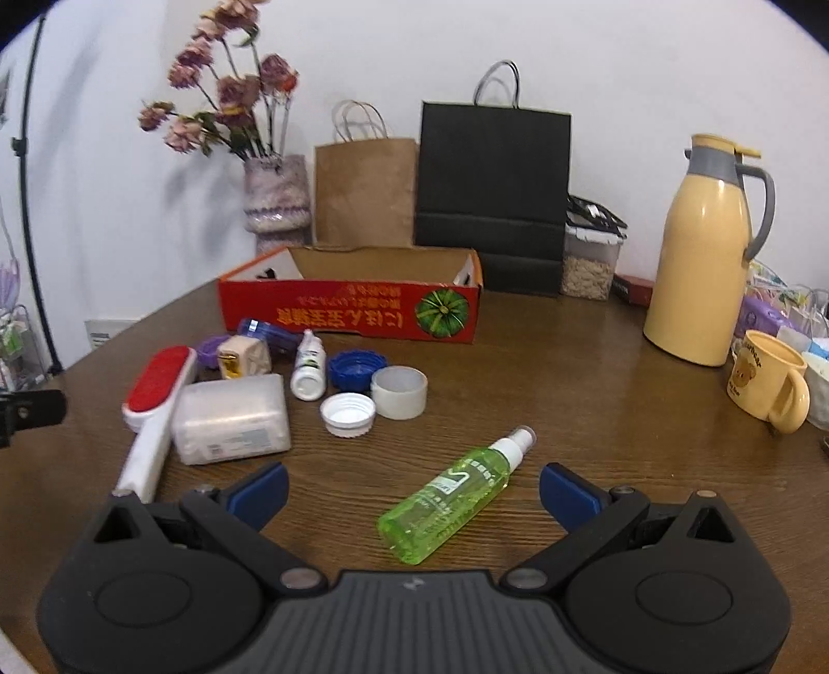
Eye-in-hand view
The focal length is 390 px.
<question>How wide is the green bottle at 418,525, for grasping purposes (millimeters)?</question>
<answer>30 millimeters</answer>
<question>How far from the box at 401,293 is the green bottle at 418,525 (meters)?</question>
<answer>0.283 meters</answer>
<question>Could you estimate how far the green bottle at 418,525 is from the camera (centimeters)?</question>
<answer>18.1 centimeters</answer>
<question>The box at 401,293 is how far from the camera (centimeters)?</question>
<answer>41.2 centimeters</answer>
